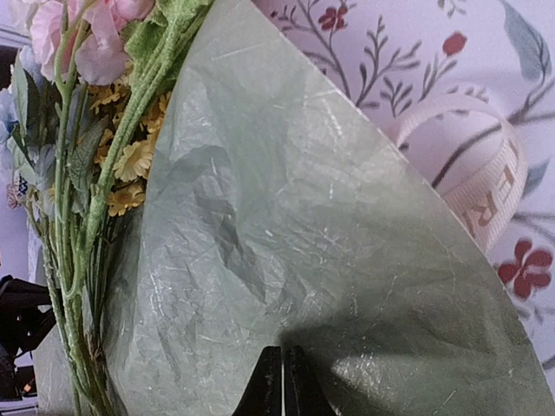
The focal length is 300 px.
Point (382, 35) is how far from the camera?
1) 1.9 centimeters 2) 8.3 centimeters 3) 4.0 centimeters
2
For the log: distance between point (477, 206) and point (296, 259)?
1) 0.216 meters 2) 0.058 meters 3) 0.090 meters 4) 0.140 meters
2
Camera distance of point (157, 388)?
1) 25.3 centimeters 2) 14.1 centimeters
2
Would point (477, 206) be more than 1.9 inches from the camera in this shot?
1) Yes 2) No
1
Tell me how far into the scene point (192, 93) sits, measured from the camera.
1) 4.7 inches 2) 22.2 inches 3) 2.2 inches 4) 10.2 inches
1
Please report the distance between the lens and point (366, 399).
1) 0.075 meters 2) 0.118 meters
1
